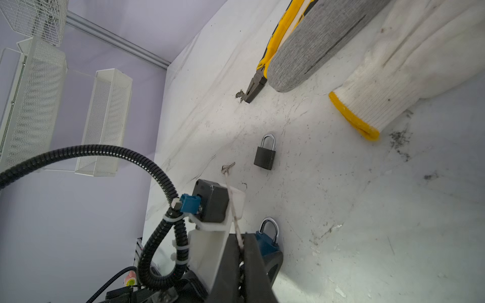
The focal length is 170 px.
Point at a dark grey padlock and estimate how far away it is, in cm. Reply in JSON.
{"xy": [265, 155], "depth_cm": 25.9}
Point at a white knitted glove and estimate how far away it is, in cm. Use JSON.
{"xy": [427, 53], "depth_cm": 14.4}
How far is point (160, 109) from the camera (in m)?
0.78
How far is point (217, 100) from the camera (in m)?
0.41
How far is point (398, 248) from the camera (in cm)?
14.8
